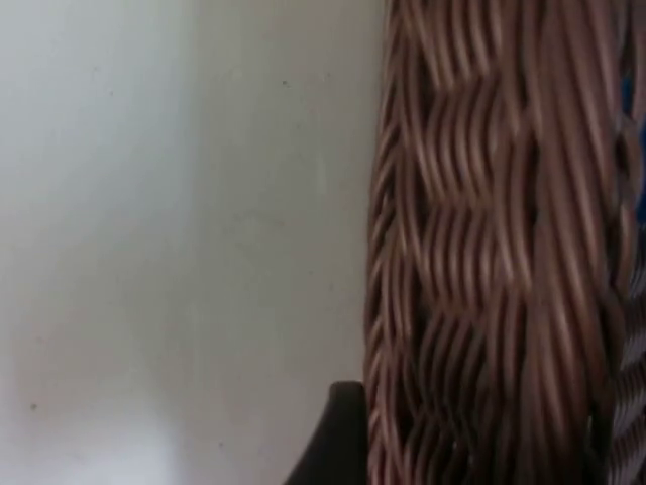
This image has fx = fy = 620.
Tell me the depth offset from the surface at (37, 118) to the surface at (383, 465).
a. 5.2 centimeters
b. 10.8 centimeters
c. 3.6 centimeters
d. 7.5 centimeters
c.
The surface at (599, 156) vs the surface at (97, 208), which is nearer the lens?
a. the surface at (599, 156)
b. the surface at (97, 208)
a.
When you look at this picture and think about how far things are from the camera, which would you say is nearer, the surface at (225, 347) or the surface at (626, 249)?
a. the surface at (225, 347)
b. the surface at (626, 249)
b.
Give me the depth of the surface at (38, 32).
a. 10.7 centimeters
b. 15.0 centimeters
a.
